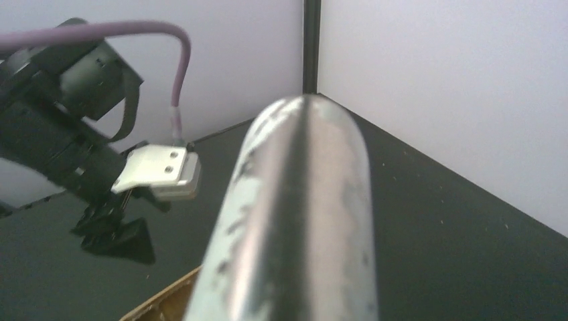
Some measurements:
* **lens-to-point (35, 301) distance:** 0.37 metres
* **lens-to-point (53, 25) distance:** 0.45 metres
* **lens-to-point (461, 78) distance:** 0.47 metres
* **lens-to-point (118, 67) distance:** 0.24 metres
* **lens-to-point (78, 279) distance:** 0.39 metres
